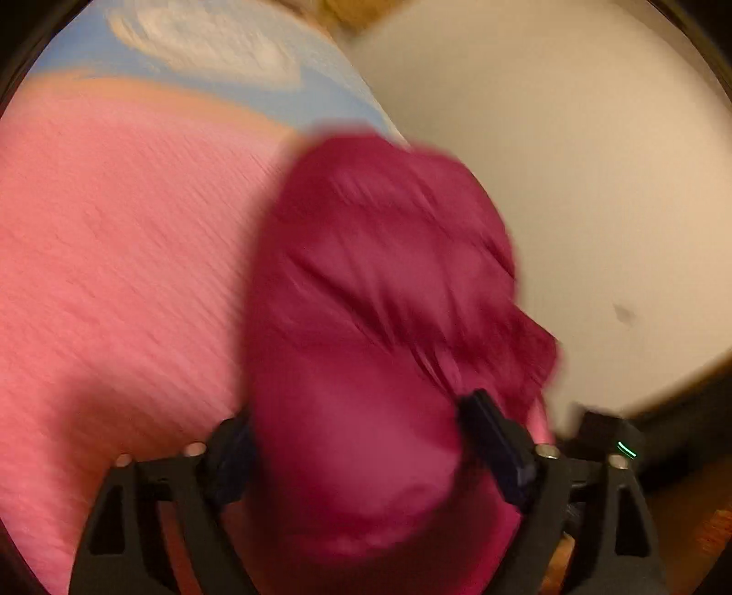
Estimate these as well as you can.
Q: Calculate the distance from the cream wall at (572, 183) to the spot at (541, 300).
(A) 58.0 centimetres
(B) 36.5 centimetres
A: A
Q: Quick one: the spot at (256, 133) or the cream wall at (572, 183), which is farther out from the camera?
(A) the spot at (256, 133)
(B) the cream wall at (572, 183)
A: B
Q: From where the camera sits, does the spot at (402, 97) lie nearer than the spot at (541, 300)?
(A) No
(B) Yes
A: A
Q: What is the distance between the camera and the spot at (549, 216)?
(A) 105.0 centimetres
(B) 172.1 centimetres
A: A
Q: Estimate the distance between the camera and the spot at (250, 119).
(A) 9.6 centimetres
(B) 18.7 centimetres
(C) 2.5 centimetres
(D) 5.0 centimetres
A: B
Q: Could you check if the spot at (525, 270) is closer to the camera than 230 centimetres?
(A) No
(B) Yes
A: B
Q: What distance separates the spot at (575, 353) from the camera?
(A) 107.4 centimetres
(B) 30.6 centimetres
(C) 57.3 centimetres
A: A
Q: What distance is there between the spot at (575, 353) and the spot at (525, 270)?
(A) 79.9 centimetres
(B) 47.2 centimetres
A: B
